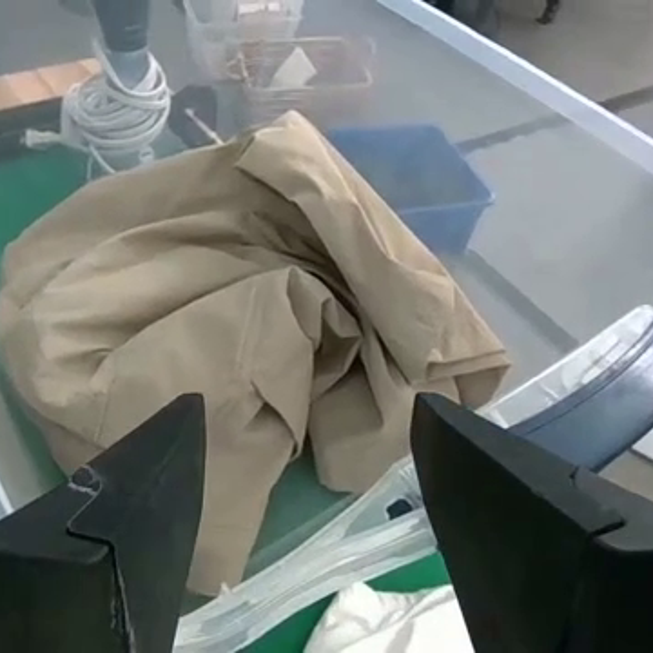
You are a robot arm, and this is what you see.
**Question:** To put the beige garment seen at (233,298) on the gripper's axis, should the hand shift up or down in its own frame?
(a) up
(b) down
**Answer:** b

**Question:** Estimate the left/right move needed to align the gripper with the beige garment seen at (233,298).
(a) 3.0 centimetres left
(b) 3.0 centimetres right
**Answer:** a

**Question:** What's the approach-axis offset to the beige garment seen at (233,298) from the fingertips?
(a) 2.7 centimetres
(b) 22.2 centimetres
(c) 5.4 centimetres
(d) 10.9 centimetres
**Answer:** b

